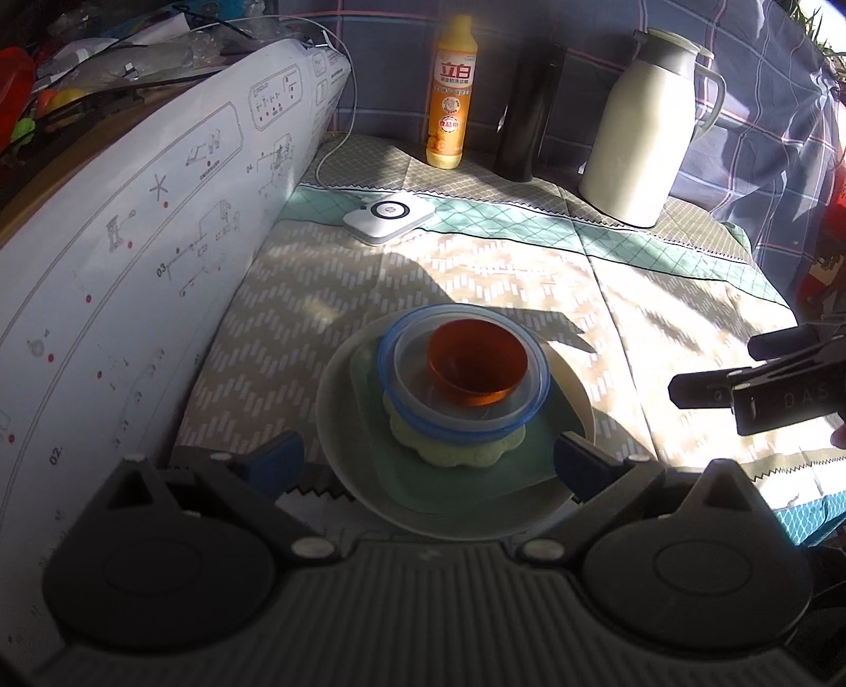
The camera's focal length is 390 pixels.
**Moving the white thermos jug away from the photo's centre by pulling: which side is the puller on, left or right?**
right

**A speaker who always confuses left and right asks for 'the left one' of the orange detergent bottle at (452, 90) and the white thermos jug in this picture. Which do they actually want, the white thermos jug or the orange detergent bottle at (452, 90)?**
the white thermos jug

